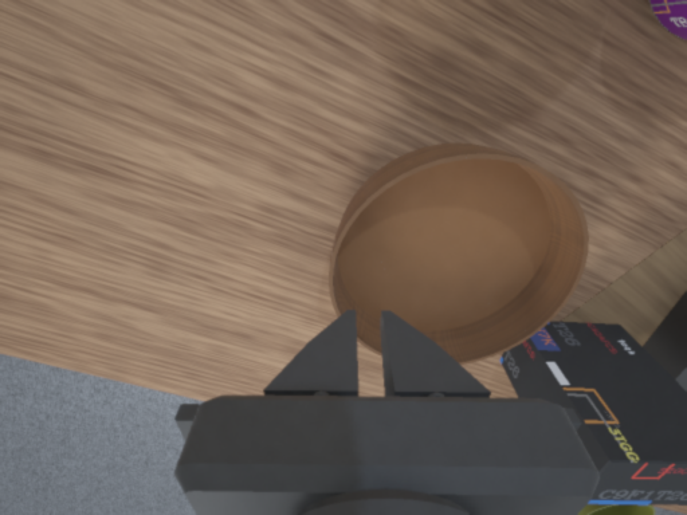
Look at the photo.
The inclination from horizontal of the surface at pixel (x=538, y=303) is 84°.
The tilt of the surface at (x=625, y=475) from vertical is 90°.
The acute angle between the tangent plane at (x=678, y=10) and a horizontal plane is 90°.
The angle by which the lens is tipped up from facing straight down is 32°.
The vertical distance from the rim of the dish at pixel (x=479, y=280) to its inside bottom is 2.8 cm.
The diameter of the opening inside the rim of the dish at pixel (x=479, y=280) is 13.3 cm.
